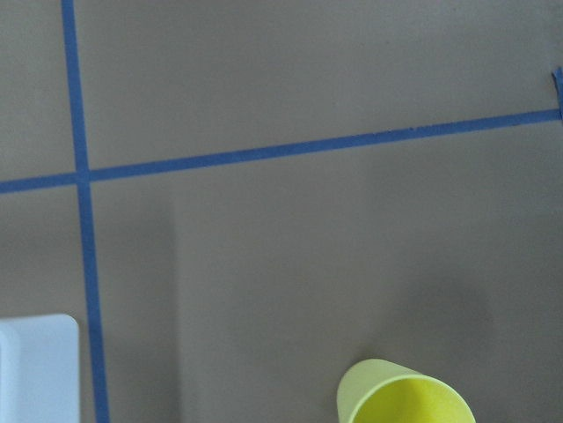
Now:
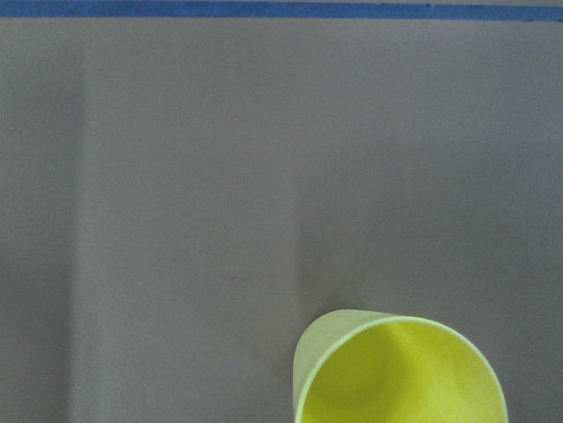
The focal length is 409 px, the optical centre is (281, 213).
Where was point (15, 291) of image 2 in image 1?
[141, 366]
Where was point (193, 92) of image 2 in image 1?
[248, 213]
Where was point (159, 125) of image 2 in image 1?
[227, 240]
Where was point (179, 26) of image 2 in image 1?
[234, 168]
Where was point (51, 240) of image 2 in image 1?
[162, 328]
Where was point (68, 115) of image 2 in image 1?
[164, 240]
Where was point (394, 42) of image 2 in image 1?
[388, 160]
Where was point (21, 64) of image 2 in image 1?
[129, 208]
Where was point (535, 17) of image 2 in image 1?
[493, 126]
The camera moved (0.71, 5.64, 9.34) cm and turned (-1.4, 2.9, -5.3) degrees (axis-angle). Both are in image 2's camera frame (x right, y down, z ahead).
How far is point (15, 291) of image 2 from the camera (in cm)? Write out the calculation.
Same point in image 1: (141, 366)
Lens distortion: small
Without the rotation = (141, 366) rotated by (1.4, -2.9, 5.3) degrees = (105, 343)
Shift in x = 105 - 15 = 90 px
Pixels from centre = 105 - 281 = -176 px
Depth = (focal length * move right - pixels from centre * move ahead) / shift = (409 * 0.71 - (-176) * 9.34) / 90 = (290.39 - (-1643.84)) / 90 = 1934.23 / 90 = 21.5 cm
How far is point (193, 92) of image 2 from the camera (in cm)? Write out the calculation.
Same point in image 1: (248, 213)
Lens distortion: small
Without the rotation = (248, 213) rotated by (1.4, -2.9, 5.3) degrees = (228, 199)
Shift in y = 199 - 92 = 107 px
Pixels from centre = 199 - 213 = -14 px
Depth = (focal length * move down - pixels from centre * move ahead) / shift = (409 * 5.64 - (-14) * 9.34) / 107 = (2306.76 - (-130.76)) / 107 = 2437.52 / 107 = 22.8 cm
